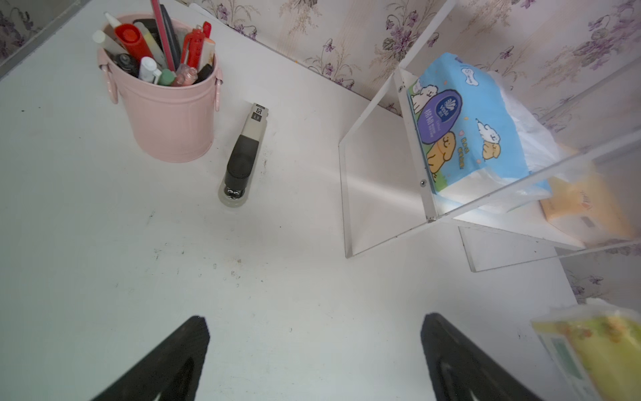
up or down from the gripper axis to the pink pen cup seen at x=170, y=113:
up
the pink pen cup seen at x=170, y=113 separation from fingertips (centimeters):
23.2
